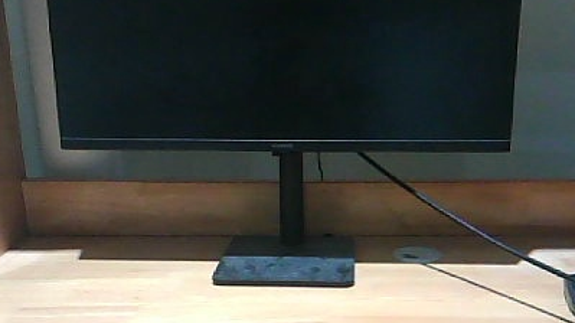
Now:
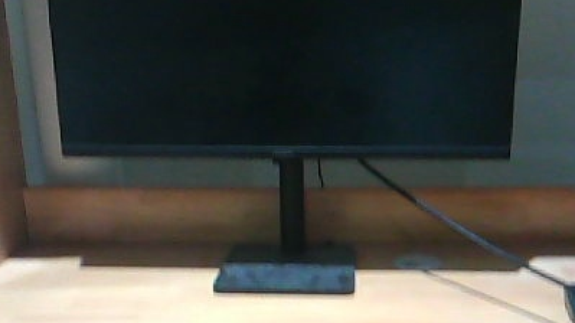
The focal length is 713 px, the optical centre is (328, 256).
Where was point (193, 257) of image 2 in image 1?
[192, 249]
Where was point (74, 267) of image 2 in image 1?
[73, 259]
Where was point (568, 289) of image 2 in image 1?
[568, 281]
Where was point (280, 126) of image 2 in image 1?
[279, 118]
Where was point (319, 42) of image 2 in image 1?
[318, 34]
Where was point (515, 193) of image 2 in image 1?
[514, 186]
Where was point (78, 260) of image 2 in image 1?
[77, 252]
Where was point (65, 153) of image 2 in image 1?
[64, 146]
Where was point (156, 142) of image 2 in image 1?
[155, 134]
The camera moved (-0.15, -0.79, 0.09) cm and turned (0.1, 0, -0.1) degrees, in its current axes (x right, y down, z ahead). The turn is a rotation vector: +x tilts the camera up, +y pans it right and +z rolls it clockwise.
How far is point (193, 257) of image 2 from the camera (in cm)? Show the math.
Same point in image 1: (192, 249)
Lens distortion: small
Corrected for the turn = (192, 249) rotated by (-0.1, 0, 0.1) degrees = (192, 250)
Shift in y = 250 - 257 = -7 px, too small to triangulate
Estimated depth ≈ 100.0 cm
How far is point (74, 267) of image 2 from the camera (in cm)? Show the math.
Same point in image 1: (73, 259)
Lens distortion: small
Corrected for the turn = (73, 259) rotated by (-0.1, 0, 0.1) degrees = (73, 260)
Shift in y = 260 - 267 = -7 px, too small to triangulate
Estimated depth ≈ 95.7 cm
